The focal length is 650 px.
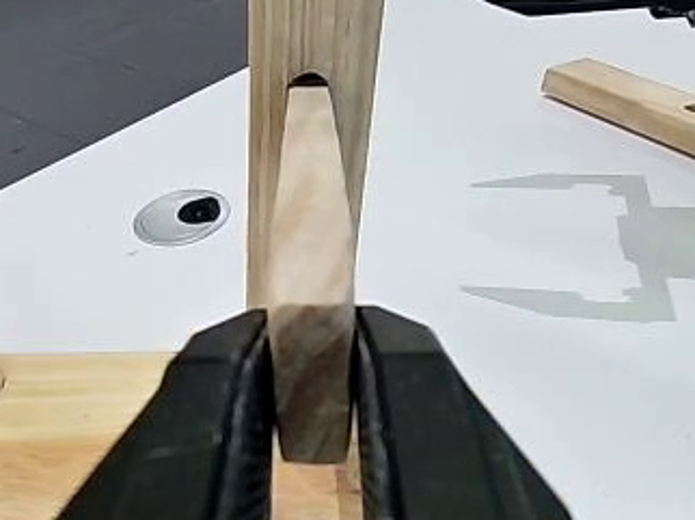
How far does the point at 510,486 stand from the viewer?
0.201 ft

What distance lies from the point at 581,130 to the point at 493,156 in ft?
0.22

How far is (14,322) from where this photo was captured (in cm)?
35.2

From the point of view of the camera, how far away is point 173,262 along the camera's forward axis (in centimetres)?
38.7

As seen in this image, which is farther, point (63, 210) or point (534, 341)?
point (63, 210)

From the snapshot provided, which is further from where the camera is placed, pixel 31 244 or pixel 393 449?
pixel 31 244

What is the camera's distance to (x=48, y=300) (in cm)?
36.7

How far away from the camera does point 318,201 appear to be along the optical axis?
100 mm

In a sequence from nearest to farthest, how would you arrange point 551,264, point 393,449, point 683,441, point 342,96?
point 393,449 < point 342,96 < point 683,441 < point 551,264

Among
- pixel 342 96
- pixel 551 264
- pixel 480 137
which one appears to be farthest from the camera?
pixel 480 137

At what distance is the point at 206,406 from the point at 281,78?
3.35 inches

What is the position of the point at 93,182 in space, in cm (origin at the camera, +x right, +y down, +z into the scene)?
(-18.0, -5.4, 47.3)

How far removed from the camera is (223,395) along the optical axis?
7.2 cm

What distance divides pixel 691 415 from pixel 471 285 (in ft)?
0.40

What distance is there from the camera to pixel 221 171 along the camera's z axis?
47.3 centimetres

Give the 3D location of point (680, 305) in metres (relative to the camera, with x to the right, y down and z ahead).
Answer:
(0.157, 0.021, 0.305)

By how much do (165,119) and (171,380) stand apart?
50.9cm

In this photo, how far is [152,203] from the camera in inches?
17.45

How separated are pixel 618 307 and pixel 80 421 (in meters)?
0.25

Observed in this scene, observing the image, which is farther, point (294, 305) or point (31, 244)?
point (31, 244)

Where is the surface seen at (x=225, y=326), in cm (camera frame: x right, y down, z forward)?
(-1.6, 0.9, 8.7)

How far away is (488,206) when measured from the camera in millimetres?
400
